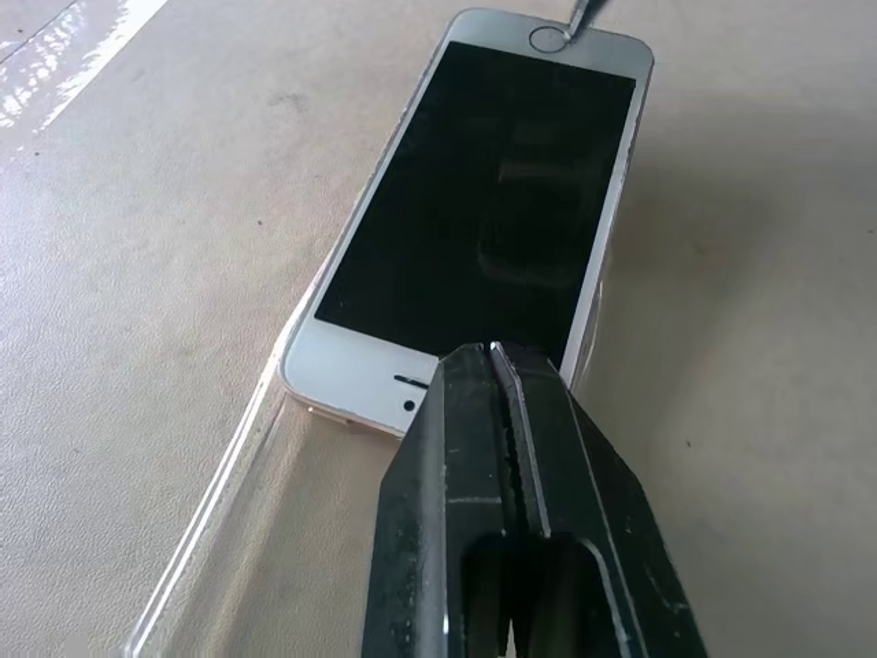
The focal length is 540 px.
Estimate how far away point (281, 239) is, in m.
0.14
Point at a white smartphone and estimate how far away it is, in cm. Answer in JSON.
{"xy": [473, 240], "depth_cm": 12.2}
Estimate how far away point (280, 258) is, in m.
0.14
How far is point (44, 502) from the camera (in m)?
0.11
